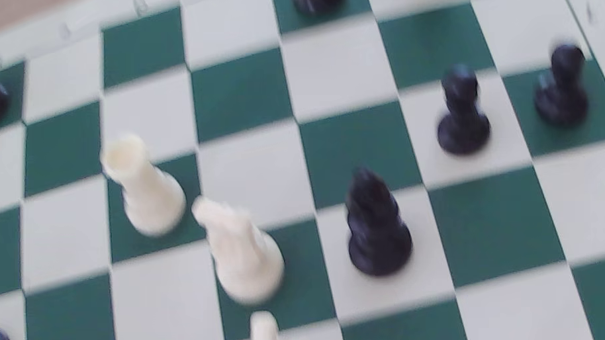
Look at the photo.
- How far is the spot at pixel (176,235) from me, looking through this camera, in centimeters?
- Approximately 26.1 centimeters
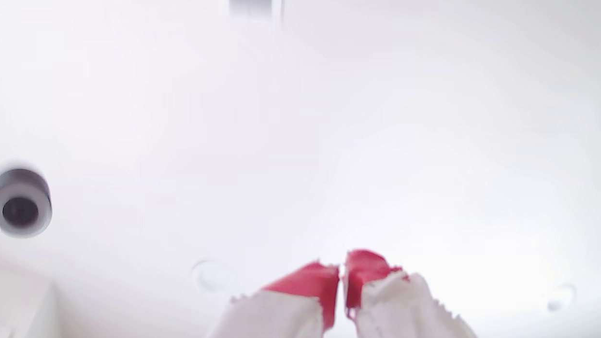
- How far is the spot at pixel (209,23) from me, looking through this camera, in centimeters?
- Approximately 99.4 centimeters
